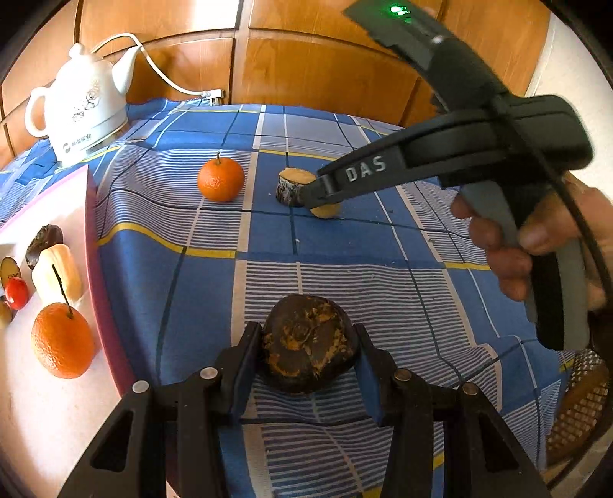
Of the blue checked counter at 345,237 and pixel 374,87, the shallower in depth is the blue checked counter at 345,237.
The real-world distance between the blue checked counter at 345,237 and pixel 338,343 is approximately 11.2 centimeters.
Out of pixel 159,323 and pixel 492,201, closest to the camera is pixel 492,201.
